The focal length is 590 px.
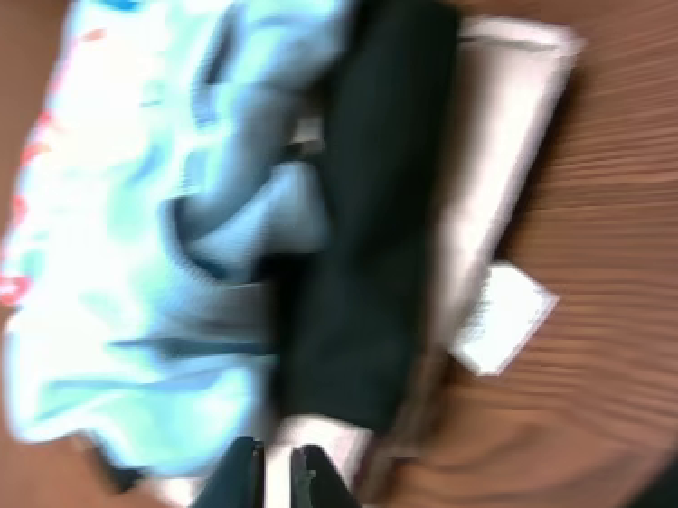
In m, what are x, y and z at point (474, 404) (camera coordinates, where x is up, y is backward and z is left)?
(-0.056, -0.224, -0.050)

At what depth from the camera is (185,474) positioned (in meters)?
0.193

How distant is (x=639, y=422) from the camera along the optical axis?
0.184 m

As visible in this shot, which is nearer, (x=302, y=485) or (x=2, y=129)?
(x=302, y=485)

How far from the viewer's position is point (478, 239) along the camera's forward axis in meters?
0.222

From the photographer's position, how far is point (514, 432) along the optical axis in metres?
0.209

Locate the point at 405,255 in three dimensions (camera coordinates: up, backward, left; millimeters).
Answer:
(-1, -202, -22)

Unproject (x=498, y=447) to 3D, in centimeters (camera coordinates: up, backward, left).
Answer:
(-6.8, -21.1, -5.5)

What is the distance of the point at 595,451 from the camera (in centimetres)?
18.9

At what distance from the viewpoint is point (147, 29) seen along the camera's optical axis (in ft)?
0.850

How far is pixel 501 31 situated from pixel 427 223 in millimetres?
87

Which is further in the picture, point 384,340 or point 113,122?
point 113,122

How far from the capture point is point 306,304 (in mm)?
198

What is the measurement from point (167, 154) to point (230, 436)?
0.095 meters

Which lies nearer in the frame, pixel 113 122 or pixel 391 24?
pixel 391 24

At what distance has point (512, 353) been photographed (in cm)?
22.2

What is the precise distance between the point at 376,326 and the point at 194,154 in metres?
0.081

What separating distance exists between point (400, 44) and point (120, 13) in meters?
0.167

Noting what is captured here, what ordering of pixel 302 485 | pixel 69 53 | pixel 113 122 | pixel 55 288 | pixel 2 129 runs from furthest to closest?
pixel 2 129 → pixel 69 53 → pixel 113 122 → pixel 55 288 → pixel 302 485

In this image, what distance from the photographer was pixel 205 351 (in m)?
0.184

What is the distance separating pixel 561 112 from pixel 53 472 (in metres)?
0.457

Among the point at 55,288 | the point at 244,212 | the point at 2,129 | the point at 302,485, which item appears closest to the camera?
the point at 302,485

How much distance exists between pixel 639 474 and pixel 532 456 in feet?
0.108
